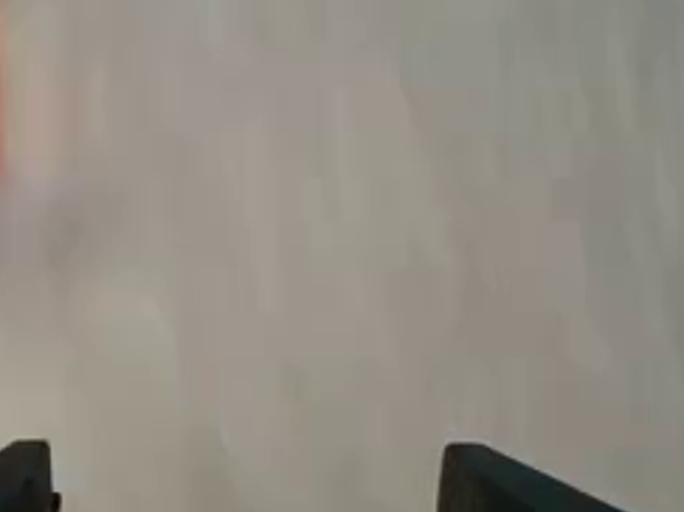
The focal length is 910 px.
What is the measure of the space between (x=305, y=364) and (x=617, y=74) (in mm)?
166

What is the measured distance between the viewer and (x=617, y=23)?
14.57 inches

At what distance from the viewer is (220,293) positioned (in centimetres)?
27.9

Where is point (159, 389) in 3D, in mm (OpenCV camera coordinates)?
(-54, 39, 263)

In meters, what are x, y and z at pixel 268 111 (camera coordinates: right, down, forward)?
(-0.025, -0.047, 0.304)

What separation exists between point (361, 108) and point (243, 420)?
0.114m

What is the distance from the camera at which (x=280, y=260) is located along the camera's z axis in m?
0.290

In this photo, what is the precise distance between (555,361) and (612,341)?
0.023 meters

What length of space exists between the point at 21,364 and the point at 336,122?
13.2cm

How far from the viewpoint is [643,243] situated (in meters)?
0.345

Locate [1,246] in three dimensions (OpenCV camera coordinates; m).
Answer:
(-0.100, -0.004, 0.257)

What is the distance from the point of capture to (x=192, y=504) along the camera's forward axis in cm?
25.6

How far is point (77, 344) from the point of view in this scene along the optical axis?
0.257m

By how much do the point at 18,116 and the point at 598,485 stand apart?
217 millimetres

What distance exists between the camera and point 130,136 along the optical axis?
28.3 centimetres

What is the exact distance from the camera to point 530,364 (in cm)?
31.3

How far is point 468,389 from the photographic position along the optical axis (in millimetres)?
302

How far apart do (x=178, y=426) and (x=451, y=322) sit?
0.097 meters
